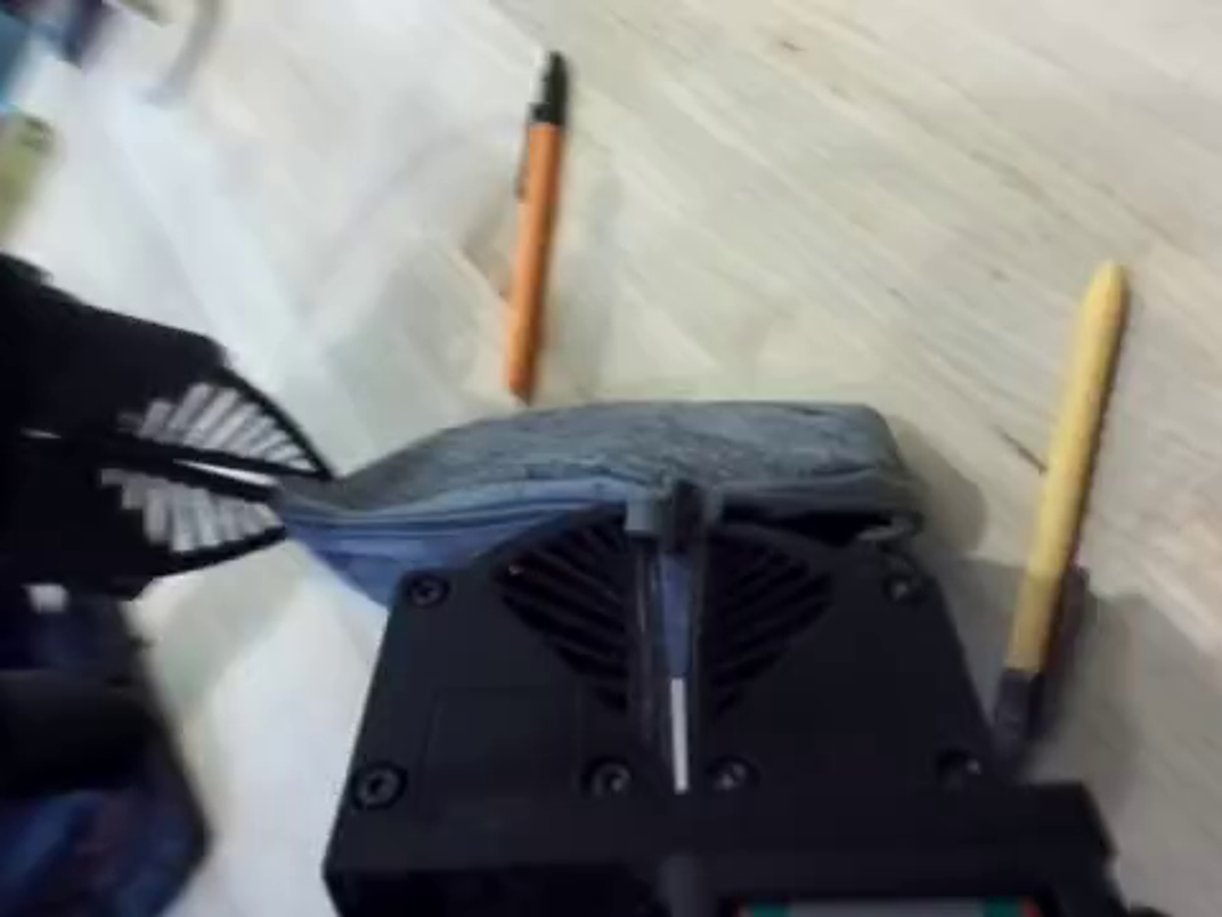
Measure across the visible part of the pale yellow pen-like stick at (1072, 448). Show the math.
Physical span ≈ 12.6 cm
Opposite edges: (1016, 716), (1112, 262)
Span in pixels = √((1112 - 1016)² + (716 - 262)²) = 464 px
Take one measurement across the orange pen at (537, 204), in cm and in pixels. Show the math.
Physical span ≈ 14.6 cm
Opposite edges: (517, 395), (553, 53)
Span in pixels = √((553 - 517)² + (395 - 53)²) = 344 px
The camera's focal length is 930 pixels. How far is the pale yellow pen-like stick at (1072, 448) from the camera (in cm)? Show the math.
Depth = focal length × physical span / span in pixels = 930 × 12.6 / 464 = 25.3 cm
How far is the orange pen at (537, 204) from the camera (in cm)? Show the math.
Depth = focal length × physical span / span in pixels = 930 × 14.6 / 344 = 39.5 cm
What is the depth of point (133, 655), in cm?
49.9
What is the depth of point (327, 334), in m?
0.461
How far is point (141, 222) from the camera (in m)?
0.593
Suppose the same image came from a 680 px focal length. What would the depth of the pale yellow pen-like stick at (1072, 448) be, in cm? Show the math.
Depth = focal length × physical span / span in pixels = 680 × 12.6 / 464 = 18.5 cm
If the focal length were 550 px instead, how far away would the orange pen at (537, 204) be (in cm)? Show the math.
Depth = focal length × physical span / span in pixels = 550 × 14.6 / 344 = 23.3 cm
